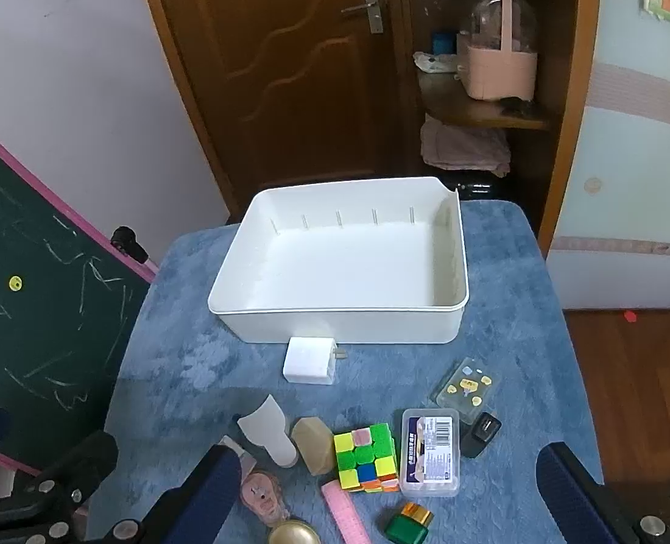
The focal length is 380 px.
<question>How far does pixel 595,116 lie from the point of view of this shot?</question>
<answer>65.3 cm.</answer>
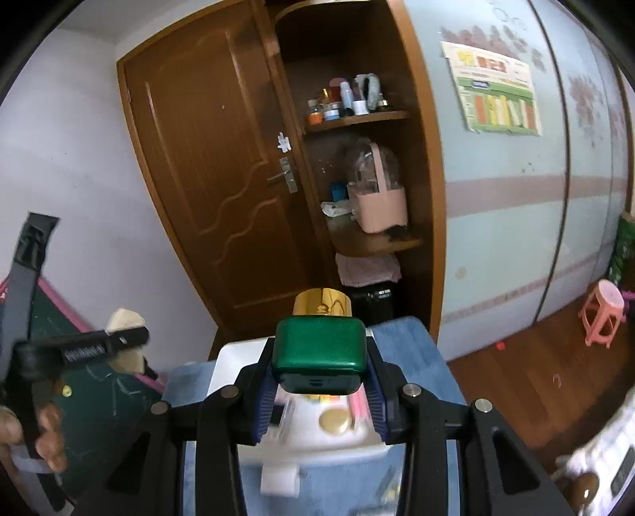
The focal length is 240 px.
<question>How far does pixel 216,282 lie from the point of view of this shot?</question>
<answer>147.5 cm.</answer>
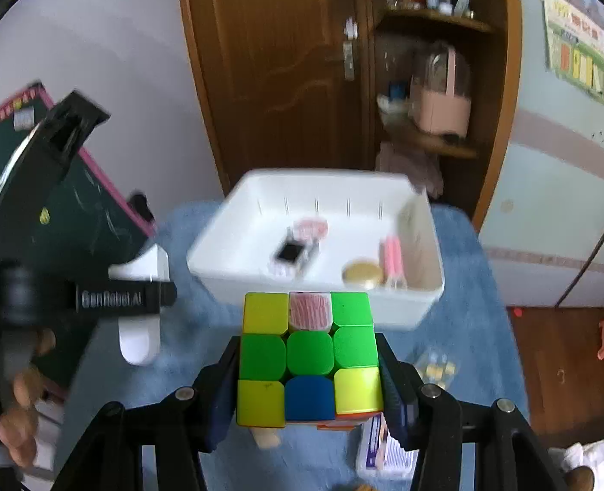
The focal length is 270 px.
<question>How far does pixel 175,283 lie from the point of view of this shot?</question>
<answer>41.3 cm.</answer>
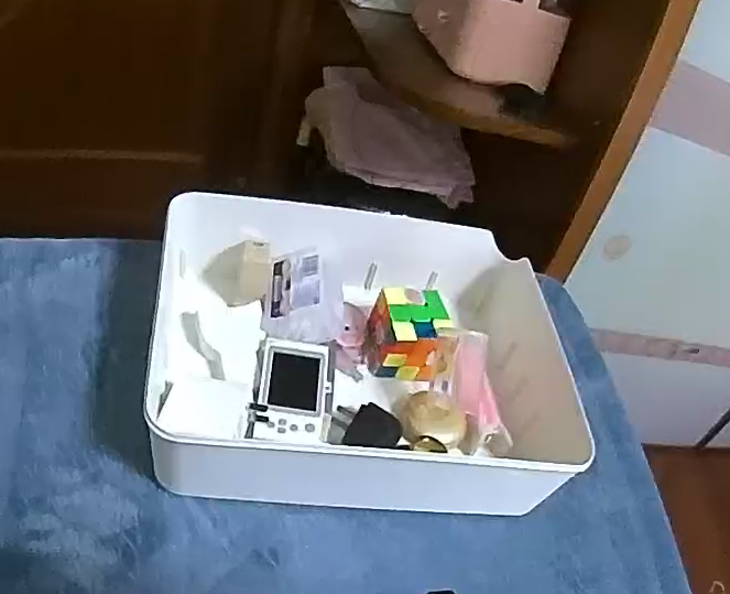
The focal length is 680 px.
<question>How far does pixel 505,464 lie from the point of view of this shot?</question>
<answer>43.7 cm.</answer>
